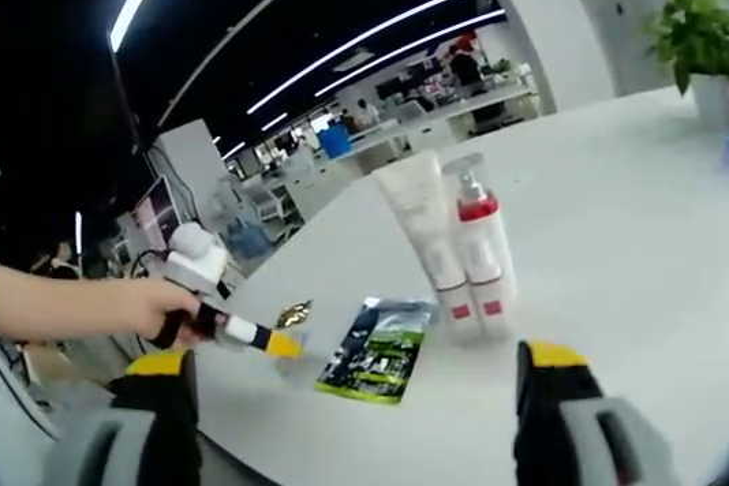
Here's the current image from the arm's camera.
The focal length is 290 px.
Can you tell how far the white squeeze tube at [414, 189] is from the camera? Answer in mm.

approximately 245 millimetres

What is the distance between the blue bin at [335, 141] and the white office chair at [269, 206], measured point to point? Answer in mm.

approximately 1232 millimetres

